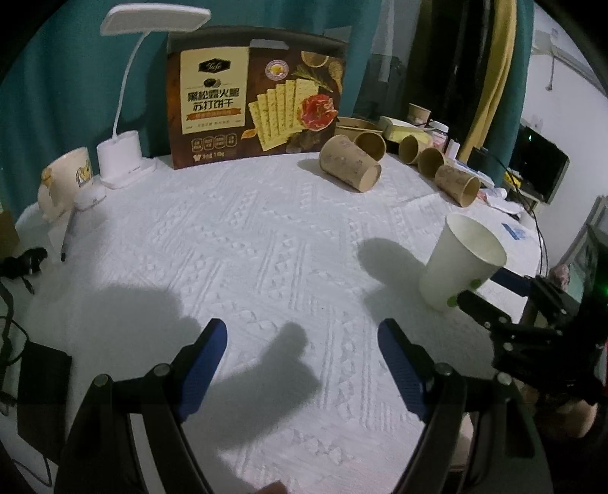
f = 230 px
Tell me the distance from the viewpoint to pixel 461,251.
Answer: 15.6 cm from the camera.
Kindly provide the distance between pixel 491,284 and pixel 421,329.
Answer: Around 16.3 cm, point to point.
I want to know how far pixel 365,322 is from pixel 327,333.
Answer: That's roughly 3.7 cm.
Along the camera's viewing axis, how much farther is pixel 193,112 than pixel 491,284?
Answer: The gap is 5.4 cm.
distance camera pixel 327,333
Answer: I'd say 18.1 cm.
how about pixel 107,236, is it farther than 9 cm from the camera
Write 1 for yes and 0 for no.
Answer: 1
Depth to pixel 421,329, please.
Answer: Pixel 421,329 sits about 19.2 cm away.
